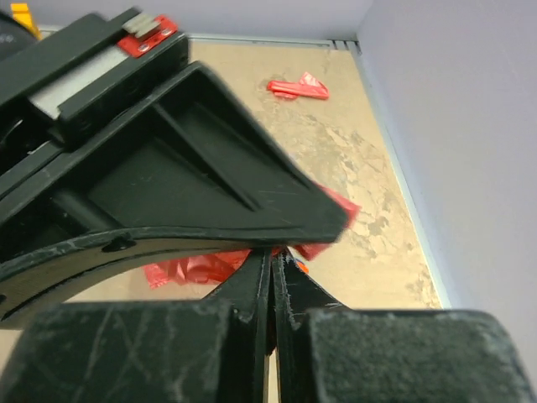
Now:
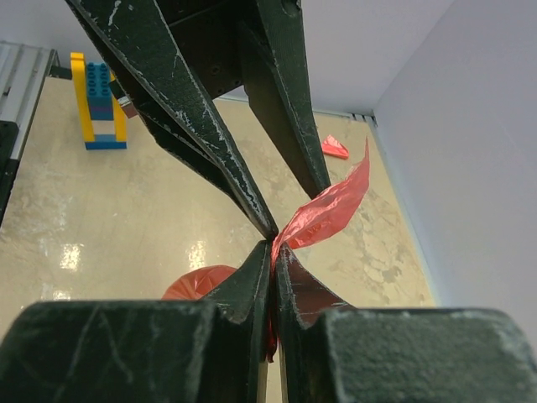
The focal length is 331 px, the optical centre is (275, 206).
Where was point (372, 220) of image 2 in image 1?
[356, 168]
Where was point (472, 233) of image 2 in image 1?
[464, 178]
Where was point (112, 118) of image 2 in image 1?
hidden
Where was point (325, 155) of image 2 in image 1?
[303, 98]
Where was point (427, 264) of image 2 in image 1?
[416, 210]
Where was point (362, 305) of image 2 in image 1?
[347, 263]
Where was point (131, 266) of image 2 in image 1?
hidden
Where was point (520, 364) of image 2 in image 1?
on the gripper
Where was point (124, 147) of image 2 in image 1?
hidden
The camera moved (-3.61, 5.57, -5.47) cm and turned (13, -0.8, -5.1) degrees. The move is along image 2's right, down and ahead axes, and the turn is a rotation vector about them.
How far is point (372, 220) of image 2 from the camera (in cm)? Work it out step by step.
In image 1: (356, 168)
Lens distortion: small
With the camera's turn undone = (356, 168) rotated by (-13, 0.8, 5.1) degrees = (361, 251)
Shift in y = 251 − 220 = 31 px
Pixels from centre = 251 − 206 = 45 px
Depth = (focal length × move down − pixels from centre × move ahead) ÷ shift = (331 × 5.57 − 45 × (-5.47)) ÷ 31 = (1843.67 − (-246.15)) ÷ 31 = 2089.82 ÷ 31 = 67.4 cm
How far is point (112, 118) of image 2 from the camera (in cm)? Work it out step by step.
In image 1: hidden, so can't triangulate
Depth by eye ≈ 49.9 cm
